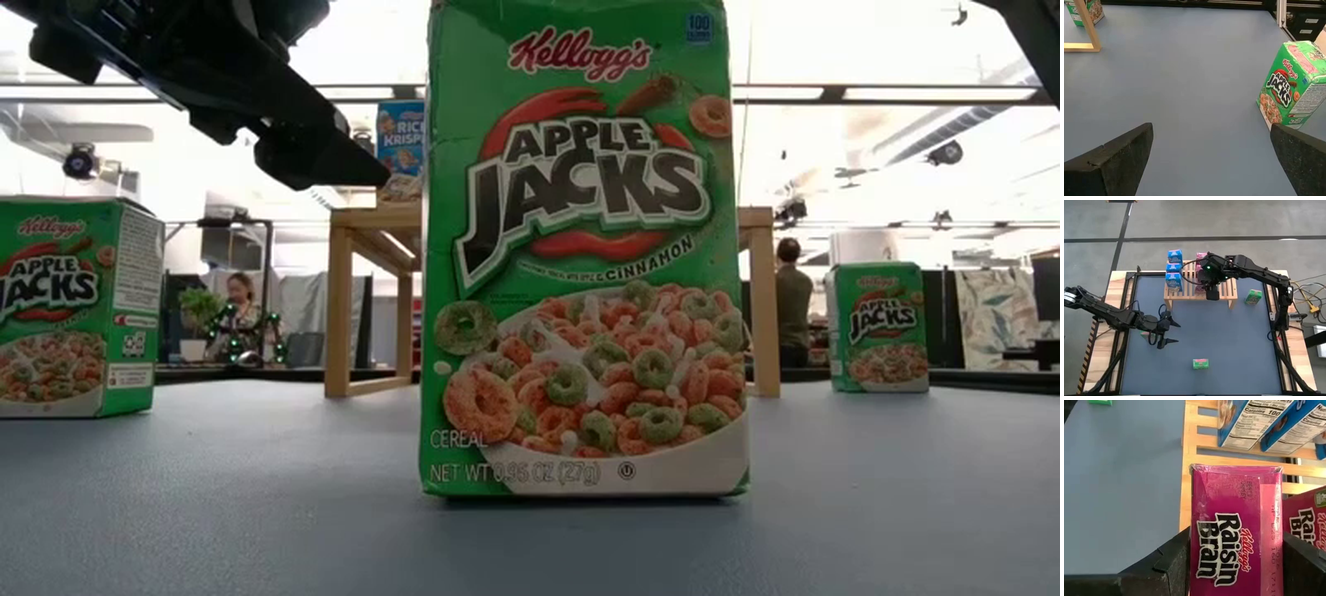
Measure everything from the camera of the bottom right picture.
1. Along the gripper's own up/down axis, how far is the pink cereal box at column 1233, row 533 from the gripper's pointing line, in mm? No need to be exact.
15 up
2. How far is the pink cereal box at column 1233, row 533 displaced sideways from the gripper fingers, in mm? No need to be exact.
4 to the left
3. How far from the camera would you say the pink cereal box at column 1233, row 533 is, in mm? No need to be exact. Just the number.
82
